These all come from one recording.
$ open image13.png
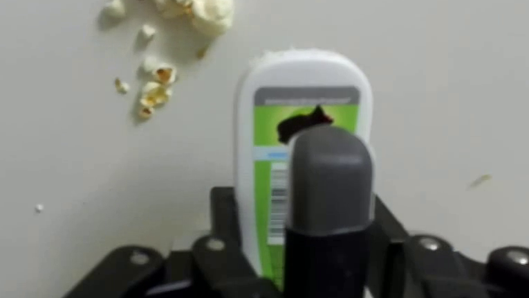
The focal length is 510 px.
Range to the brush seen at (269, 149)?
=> around 6 inches
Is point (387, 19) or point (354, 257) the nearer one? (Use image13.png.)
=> point (354, 257)
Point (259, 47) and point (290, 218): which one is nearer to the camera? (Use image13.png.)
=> point (290, 218)
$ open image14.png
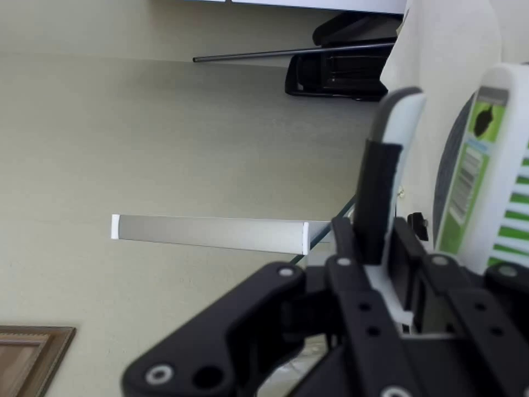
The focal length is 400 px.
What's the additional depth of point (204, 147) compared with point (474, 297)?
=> around 46 inches
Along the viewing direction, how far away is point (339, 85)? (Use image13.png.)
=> around 6 inches
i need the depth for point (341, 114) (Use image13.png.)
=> around 6 inches
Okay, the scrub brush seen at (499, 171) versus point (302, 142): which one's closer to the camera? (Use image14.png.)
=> the scrub brush seen at (499, 171)
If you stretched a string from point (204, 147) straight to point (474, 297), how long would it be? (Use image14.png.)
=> around 47 inches
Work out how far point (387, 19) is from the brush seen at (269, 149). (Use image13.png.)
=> around 3 inches
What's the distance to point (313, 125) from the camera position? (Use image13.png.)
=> around 6 inches
